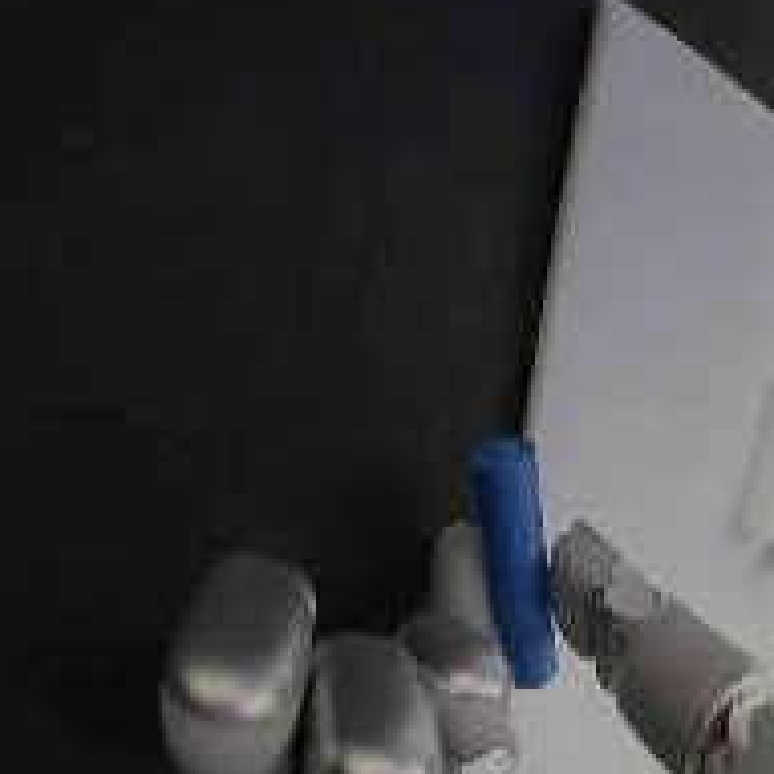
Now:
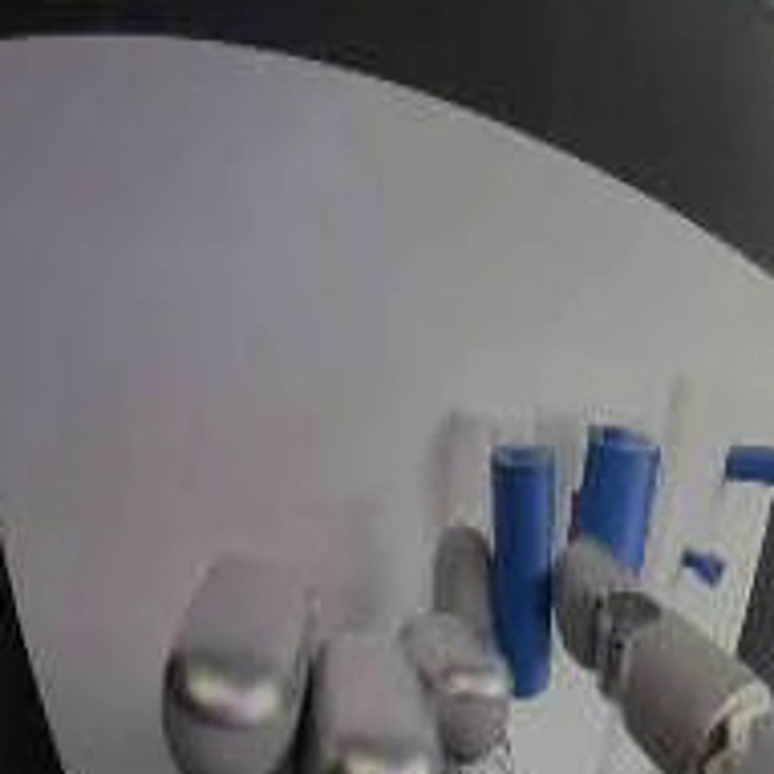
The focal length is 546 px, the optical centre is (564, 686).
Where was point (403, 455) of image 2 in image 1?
[755, 385]
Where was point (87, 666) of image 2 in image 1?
[551, 455]
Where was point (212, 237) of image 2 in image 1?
[697, 194]
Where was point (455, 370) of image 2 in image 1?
out of view
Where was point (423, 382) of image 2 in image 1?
out of view
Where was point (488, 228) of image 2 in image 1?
out of view
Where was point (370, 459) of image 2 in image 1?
[739, 381]
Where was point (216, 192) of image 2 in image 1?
[704, 165]
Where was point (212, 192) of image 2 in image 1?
[702, 164]
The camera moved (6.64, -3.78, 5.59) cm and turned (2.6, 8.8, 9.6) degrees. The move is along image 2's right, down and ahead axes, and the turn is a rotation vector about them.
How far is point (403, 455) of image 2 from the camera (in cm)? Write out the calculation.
In image 1: (755, 385)
Lens distortion: too large to triangulate
Depth ~ 13.1 cm
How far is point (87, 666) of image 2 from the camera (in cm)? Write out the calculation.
In image 1: (551, 455)
Lens distortion: too large to triangulate
Depth ~ 8.8 cm
